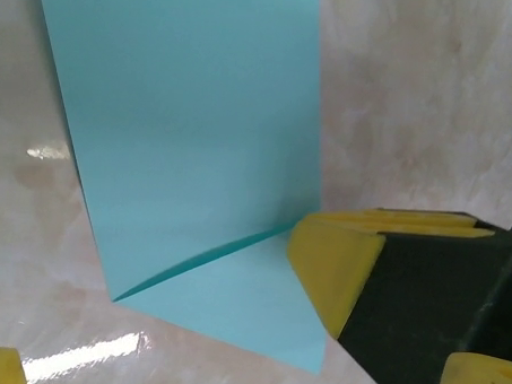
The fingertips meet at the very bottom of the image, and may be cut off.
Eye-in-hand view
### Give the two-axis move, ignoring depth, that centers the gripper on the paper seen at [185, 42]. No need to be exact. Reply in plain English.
For the TCP to aim directly at the paper seen at [185, 42], the required in-plane correction is 2 cm to the left and 6 cm up.

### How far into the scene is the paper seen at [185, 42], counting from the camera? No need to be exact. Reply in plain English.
The depth of the paper seen at [185, 42] is 14 cm.

